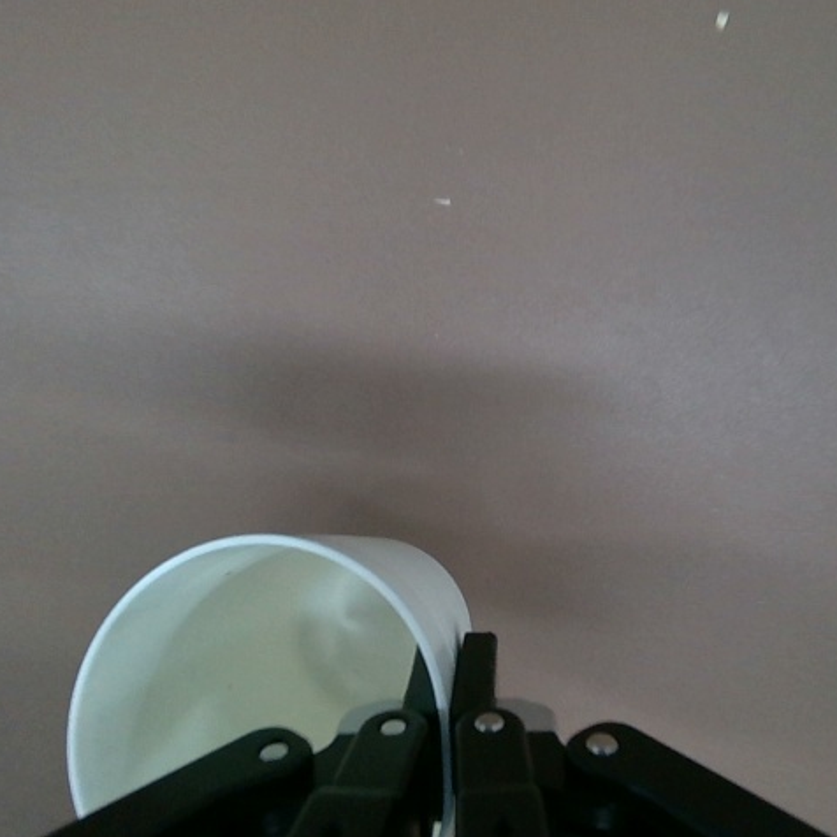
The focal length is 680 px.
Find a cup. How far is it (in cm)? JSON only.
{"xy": [254, 632], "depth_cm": 19.4}
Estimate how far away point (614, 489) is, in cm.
27.1
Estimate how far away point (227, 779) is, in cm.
10.2
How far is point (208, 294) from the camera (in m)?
0.28
